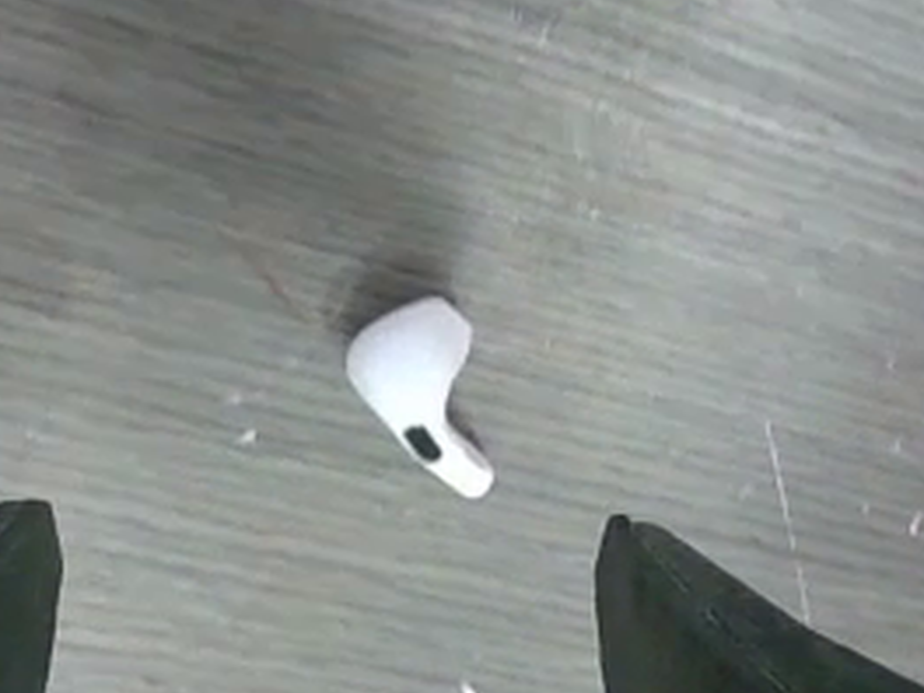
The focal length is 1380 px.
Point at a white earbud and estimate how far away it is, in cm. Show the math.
Location: (404, 358)
Edge pixels: (403, 309), (427, 472)
Span in the image = √((427 − 403)² + (472 − 309)²) = 165 px
True span ≈ 2.1 cm
Depth = focal length × true span ÷ span in the image = 1380 × 2.1 ÷ 165 = 17.6 cm
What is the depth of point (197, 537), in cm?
19.3
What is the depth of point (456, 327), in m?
0.173
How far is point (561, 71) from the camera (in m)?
0.164
